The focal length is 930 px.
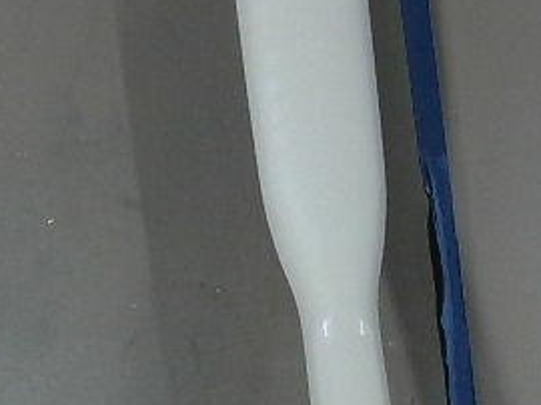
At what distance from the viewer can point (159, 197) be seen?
1.072ft

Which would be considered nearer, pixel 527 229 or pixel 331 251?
pixel 331 251

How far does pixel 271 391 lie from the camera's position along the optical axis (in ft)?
1.09

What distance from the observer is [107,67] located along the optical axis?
1.062 feet

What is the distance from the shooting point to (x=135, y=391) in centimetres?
33.0

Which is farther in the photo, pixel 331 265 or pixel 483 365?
pixel 483 365

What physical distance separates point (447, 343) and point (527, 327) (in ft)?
0.10

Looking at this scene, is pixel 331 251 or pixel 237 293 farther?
pixel 237 293

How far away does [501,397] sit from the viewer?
333 mm

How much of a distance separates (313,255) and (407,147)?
0.07m

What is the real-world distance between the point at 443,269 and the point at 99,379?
12.8 centimetres

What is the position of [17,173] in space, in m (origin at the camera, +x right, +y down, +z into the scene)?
(-0.089, -0.010, 0.325)

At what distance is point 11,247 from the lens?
12.85 inches

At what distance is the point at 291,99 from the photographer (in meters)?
0.27

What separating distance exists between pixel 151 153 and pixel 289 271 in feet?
0.25

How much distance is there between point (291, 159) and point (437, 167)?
76 millimetres

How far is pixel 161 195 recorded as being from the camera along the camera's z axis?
1.071 ft

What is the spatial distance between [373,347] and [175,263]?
0.09 m

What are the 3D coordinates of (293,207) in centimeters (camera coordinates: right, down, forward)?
(0.7, 0.1, 27.4)

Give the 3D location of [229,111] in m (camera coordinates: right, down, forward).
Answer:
(-0.014, -0.032, 0.326)

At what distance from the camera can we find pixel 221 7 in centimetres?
32.4
